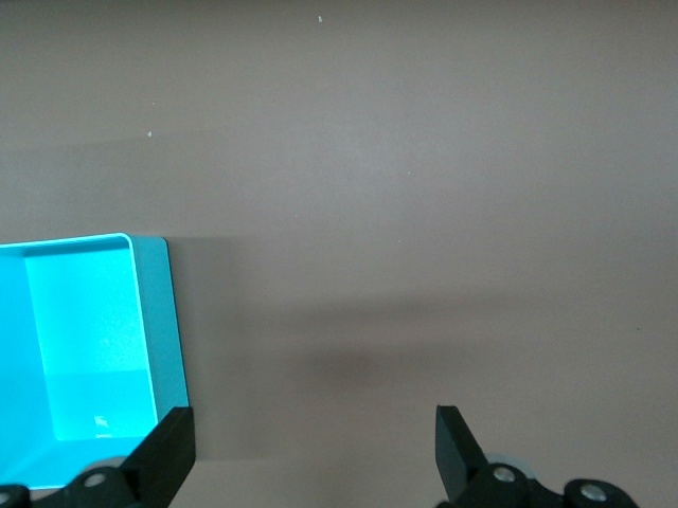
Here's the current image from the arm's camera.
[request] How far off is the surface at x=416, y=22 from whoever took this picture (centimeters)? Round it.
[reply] About 53 cm
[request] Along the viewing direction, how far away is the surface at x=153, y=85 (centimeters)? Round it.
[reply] About 56 cm
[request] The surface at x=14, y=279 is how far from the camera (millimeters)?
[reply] About 578 mm
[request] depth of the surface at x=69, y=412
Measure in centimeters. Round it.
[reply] About 62 cm
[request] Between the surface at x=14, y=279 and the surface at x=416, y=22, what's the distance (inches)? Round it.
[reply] About 26 in
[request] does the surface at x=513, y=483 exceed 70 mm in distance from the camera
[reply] Yes
